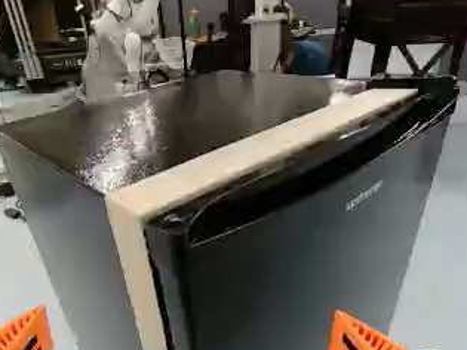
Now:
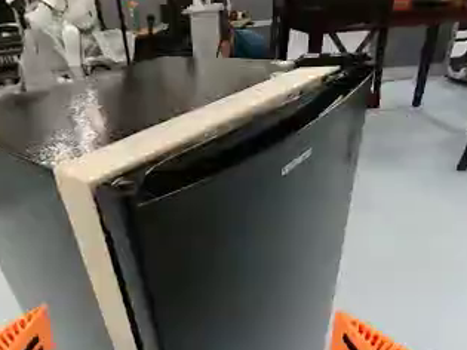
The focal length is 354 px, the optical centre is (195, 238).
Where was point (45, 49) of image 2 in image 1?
[107, 55]
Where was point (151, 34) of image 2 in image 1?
[210, 42]
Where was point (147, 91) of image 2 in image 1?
[203, 109]
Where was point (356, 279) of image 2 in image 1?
[410, 311]
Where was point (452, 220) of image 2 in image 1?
out of view
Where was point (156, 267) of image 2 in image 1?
[201, 308]
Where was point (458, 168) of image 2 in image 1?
out of view
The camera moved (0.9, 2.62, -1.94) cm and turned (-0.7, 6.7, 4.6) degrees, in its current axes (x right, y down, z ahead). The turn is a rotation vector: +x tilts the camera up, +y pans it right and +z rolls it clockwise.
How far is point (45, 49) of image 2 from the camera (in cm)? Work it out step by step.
Match in image 1: (107, 55)
Lens distortion: small
With the camera's turn undone = (107, 55) rotated by (0.7, -6.7, -4.6) degrees = (45, 52)
Shift in y = 52 - 49 = 3 px, too small to triangulate
Depth by eye ≈ 270.7 cm
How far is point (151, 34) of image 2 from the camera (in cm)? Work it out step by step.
Match in image 1: (210, 42)
Lens distortion: small
With the camera's turn undone = (210, 42) rotated by (0.7, -6.7, -4.6) degrees = (152, 37)
Shift in y = 37 - 34 = 3 px, too small to triangulate
Depth by eye ≈ 263.0 cm
